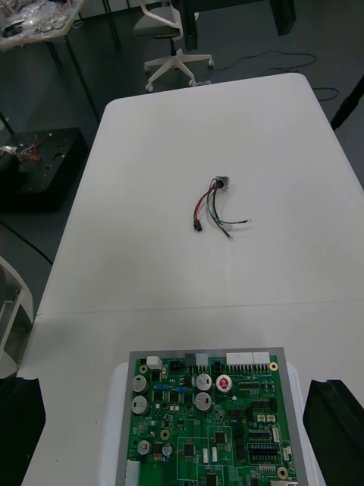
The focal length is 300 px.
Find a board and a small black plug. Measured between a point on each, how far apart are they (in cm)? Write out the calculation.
Board: at (238, 424), depth ≈ 31.9 cm
Small black plug: at (197, 226), depth ≈ 67.9 cm
Difference in the image plane ≈ 23.4 cm
Depth difference = 67.9 - 31.9 = 36.0 cm
Straight-line distance = sqrt(difference in the image plane^2 + depth difference^2) = sqrt(23.4^2 + 36.0^2) = 42.9 cm
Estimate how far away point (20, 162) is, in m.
2.014
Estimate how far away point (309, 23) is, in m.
3.082
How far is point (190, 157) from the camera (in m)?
0.844
